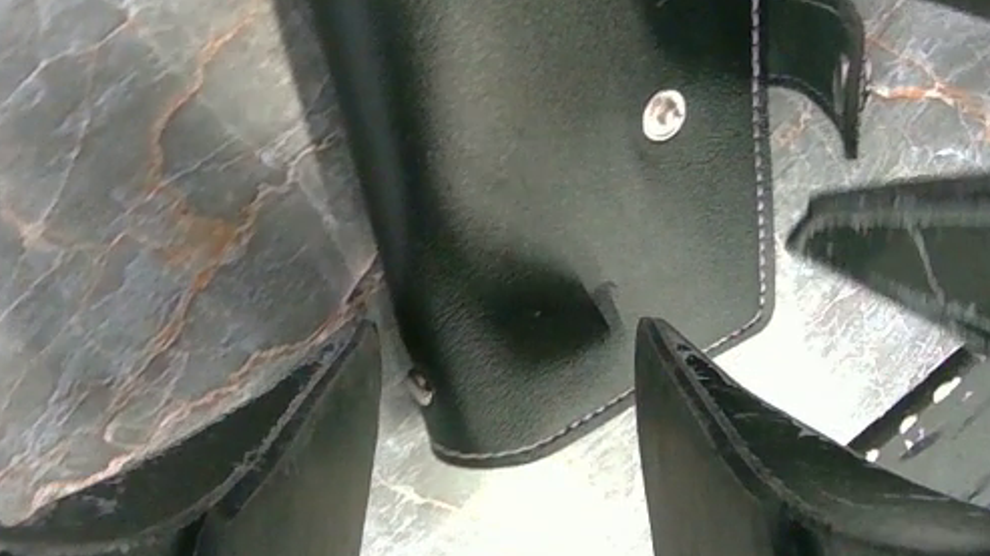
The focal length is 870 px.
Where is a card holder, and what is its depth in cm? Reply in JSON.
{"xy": [553, 91], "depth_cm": 13.4}
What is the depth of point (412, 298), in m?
0.141
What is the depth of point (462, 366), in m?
0.145
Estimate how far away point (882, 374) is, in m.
0.228
